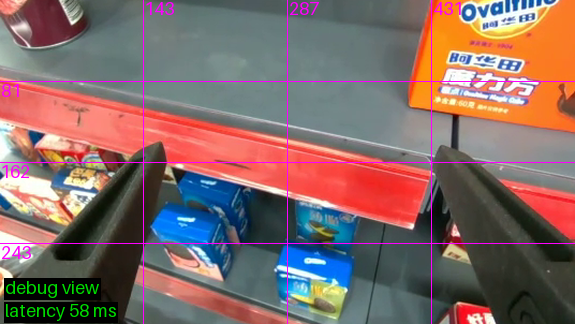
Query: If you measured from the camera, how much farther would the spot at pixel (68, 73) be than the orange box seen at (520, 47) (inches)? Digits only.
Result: 3.7
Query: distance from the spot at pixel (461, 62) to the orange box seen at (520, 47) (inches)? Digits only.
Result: 1.1
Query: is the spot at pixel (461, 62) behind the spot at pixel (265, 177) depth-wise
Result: No
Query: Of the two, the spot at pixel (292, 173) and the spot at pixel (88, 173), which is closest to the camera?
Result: spot at pixel (292, 173)
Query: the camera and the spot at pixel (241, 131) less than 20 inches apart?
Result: Yes
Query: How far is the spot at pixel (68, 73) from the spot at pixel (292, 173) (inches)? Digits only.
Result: 8.1
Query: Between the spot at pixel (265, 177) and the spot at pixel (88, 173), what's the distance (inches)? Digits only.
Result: 17.7
